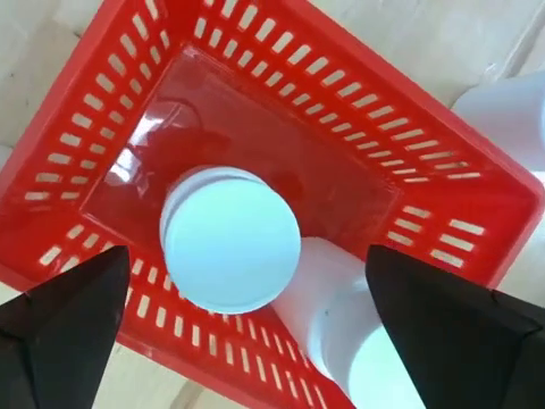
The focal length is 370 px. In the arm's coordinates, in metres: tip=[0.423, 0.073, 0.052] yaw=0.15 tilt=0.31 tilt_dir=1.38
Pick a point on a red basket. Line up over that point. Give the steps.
Red basket: pixel (233, 83)
Spot straight below the gripper: (258, 266)
Offset right in the picture ≈ 0.000 m
Offset up in the picture ≈ 0.067 m
Picture right, in the arm's axes = (cos(yaw), sin(yaw)) = (cos(0.15), sin(0.15)) = (0.989, 0.149)
Picture up, in the arm's axes = (-sin(yaw), cos(yaw)) = (-0.149, 0.989)
Move = offset right · picture right + offset up · picture up = 0.000 · (0.989, 0.149) + 0.067 · (-0.149, 0.989) = (-0.010, 0.066) m
Goal = tip + move = (0.423, 0.073) + (-0.010, 0.066) = (0.413, 0.139) m
Length of the move = √((-0.010)² + 0.066²) = 0.067 m
Lined up before moving (within 0.02 m)? 0.067 ≥ 0.02, so no
